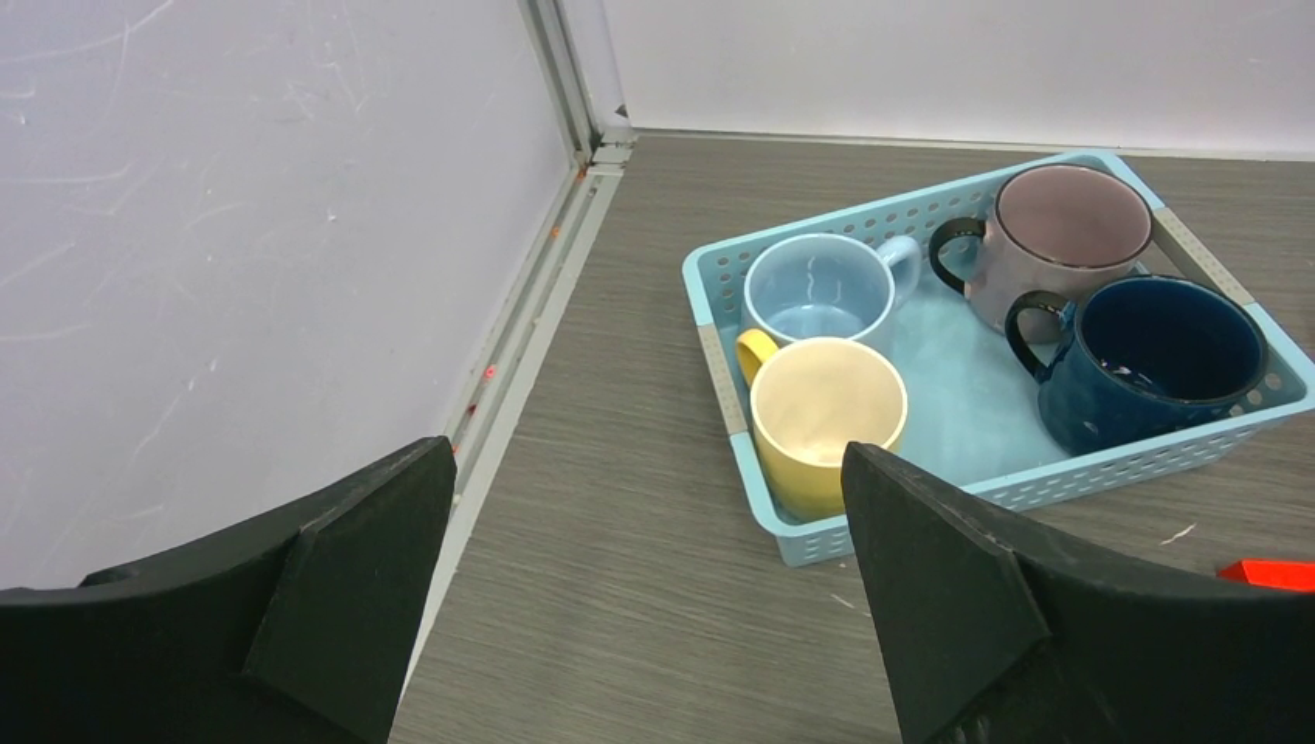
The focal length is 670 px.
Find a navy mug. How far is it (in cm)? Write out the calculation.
Pixel: (1162, 355)
Edges: (1121, 280), (1160, 435)
Apparent size = sqrt((1160 - 1121)^2 + (435 - 280)^2) = 160 px
Actual size ≈ 9.1 cm
Distance from the camera = focal length * actual size / apparent size = 670 * 9.1 / 160 = 38.1 cm
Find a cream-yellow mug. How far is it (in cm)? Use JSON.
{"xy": [828, 396], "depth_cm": 37.2}
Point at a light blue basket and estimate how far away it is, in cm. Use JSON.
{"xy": [979, 442], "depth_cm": 42.8}
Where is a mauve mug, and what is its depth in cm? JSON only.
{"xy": [1066, 231], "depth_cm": 41.3}
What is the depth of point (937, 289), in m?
0.50
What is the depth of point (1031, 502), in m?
0.39
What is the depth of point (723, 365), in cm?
39.6
